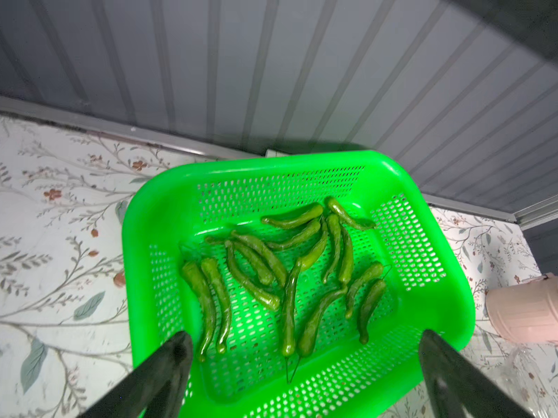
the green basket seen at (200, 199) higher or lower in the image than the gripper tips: higher
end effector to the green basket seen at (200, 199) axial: 184 mm
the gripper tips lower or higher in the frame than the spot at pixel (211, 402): higher
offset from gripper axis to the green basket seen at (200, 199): left by 118 mm, down by 25 mm
